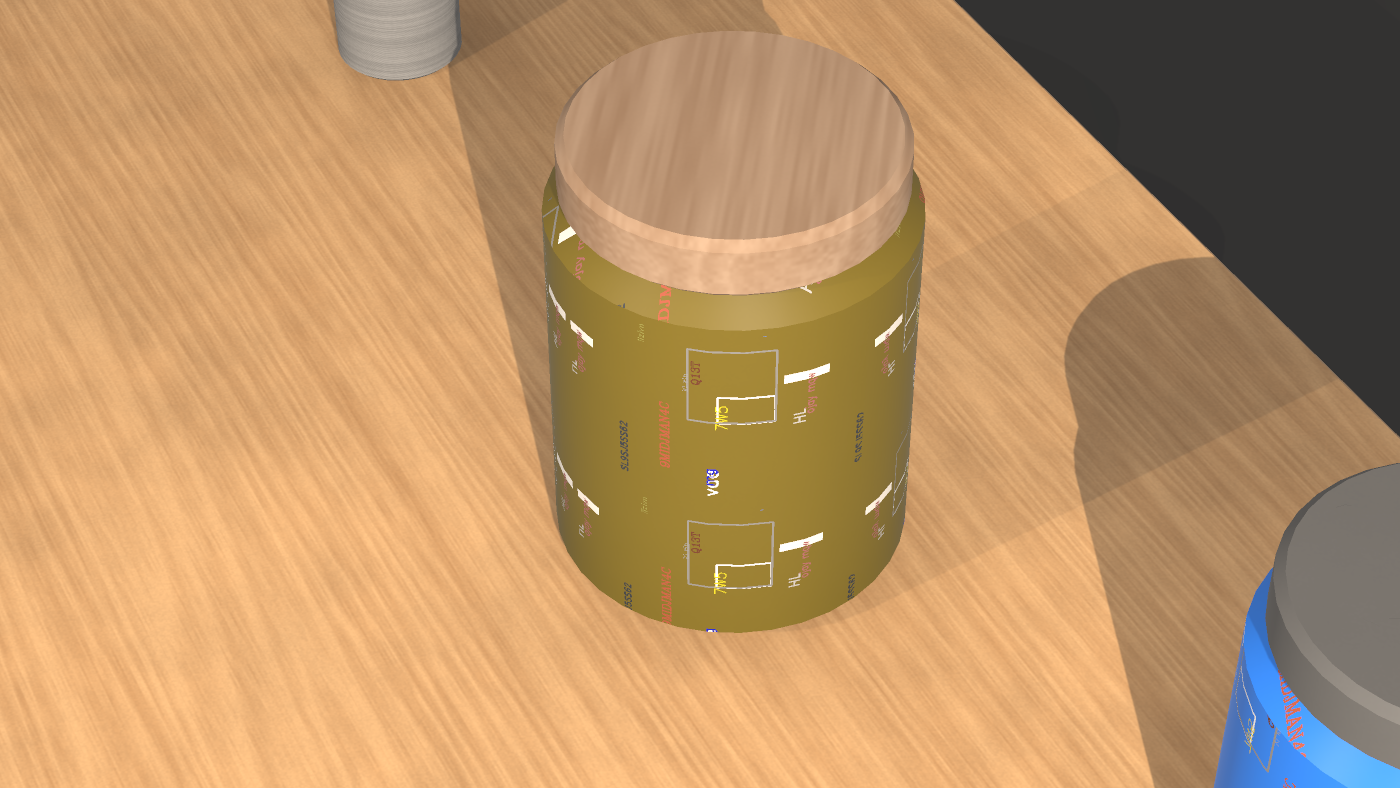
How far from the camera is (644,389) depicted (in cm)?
60.4

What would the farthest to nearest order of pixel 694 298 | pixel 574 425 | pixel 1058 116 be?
pixel 1058 116, pixel 574 425, pixel 694 298

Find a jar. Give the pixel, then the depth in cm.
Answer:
[732,328], 58.6 cm

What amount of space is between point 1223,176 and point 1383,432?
18.90 inches

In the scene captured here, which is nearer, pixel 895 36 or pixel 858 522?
pixel 858 522

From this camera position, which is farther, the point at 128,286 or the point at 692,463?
the point at 128,286

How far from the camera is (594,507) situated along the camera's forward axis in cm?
64.1

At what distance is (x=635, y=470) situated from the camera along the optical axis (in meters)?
0.622

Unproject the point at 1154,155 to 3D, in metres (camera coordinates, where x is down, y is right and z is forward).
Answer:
(-0.103, 0.195, 1.219)

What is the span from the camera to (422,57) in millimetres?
810

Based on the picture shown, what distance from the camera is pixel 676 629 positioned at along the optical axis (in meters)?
0.658

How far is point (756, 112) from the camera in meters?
0.608

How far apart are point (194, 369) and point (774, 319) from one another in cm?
19.9

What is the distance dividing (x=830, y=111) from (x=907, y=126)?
0.017 m

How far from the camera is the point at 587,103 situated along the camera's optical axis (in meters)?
0.611

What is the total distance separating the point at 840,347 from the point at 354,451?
6.18 inches

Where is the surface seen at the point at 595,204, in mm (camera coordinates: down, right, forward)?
(-39, -22, 587)

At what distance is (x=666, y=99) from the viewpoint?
0.612m
